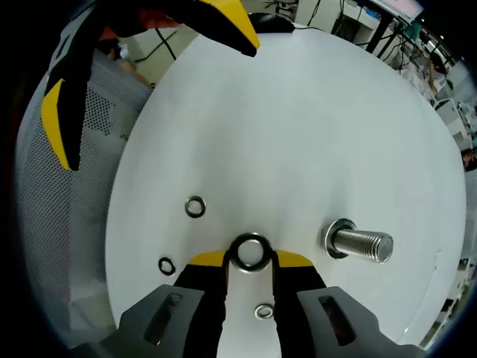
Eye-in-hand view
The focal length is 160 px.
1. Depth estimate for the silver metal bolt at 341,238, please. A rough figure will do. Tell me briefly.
The silver metal bolt at 341,238 sits 99 millimetres from the camera.
